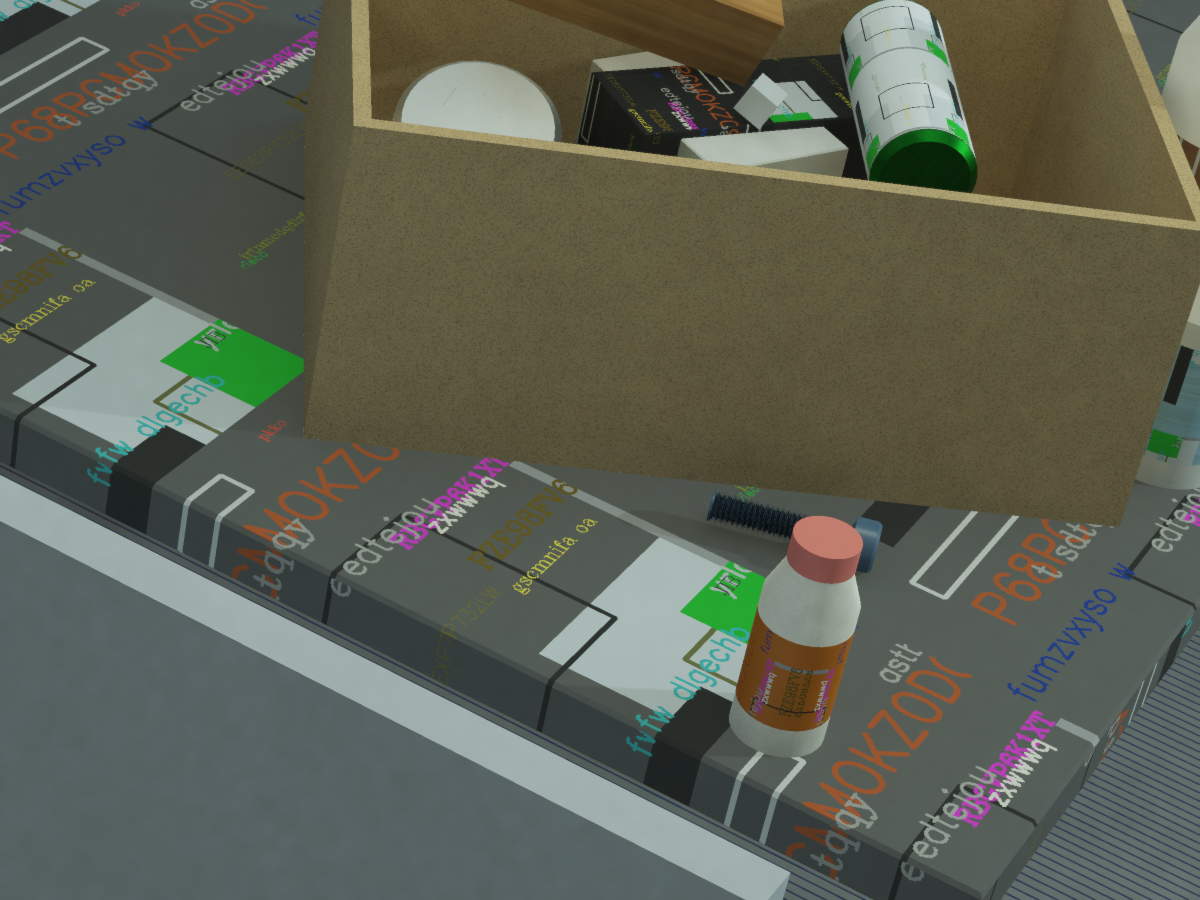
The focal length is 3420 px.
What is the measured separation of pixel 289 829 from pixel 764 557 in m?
0.533

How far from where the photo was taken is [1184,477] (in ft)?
5.581

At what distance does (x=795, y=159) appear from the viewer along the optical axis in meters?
1.709

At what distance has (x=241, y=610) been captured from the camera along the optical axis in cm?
108.3

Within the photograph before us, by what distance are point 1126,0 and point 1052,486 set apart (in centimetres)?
60.1

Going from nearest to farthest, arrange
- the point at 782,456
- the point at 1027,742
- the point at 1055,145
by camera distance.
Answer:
the point at 1027,742
the point at 782,456
the point at 1055,145

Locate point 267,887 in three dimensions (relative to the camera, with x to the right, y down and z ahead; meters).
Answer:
(-0.108, 0.142, 1.112)

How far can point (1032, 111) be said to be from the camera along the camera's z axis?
1.867 m

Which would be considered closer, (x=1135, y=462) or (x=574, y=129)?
(x=1135, y=462)

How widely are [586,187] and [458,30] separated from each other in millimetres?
306

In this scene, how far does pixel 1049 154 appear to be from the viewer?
182.9 centimetres

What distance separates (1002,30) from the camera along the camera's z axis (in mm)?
1837

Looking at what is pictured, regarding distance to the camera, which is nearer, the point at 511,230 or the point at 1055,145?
the point at 511,230

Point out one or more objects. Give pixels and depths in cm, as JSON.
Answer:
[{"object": "bottle", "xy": [799, 641], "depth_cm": 143.9}, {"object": "cube", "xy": [760, 101], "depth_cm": 170.7}]

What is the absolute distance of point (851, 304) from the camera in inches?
62.29

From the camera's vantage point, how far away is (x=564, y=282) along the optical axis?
1.564m

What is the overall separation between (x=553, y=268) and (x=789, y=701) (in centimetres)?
23.9

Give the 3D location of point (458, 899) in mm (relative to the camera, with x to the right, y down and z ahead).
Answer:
(-44, 141, 1072)
